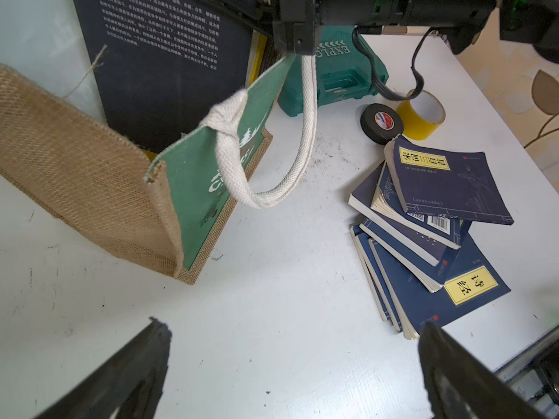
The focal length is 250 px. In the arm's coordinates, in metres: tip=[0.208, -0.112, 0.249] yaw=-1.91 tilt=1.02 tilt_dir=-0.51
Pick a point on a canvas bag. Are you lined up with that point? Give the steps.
Canvas bag: at (18, 141)
Where the gripper would land if lowered vertically: (239, 345)
Offset right in the picture ≈ -0.150 m
Offset up in the picture ≈ 0.091 m
Picture right, in the arm's axes = (cos(yaw), sin(yaw)) = (cos(-1.91), sin(-1.91)) = (-0.333, -0.943)
Picture up, in the arm's axes = (-sin(yaw), cos(yaw)) = (0.943, -0.333)
Move = offset right × picture right + offset up × picture up = -0.150 × (-0.333, -0.943) + 0.091 × (0.943, -0.333) = (0.136, 0.111) m
New position = tip + move = (0.208, -0.112) + (0.136, 0.111) = (0.344, -0.001) m
Length of the move = √(0.136² + 0.111²) = 0.176 m
Lined up (within 0.02 m)? 0.176 ≥ 0.02, so no
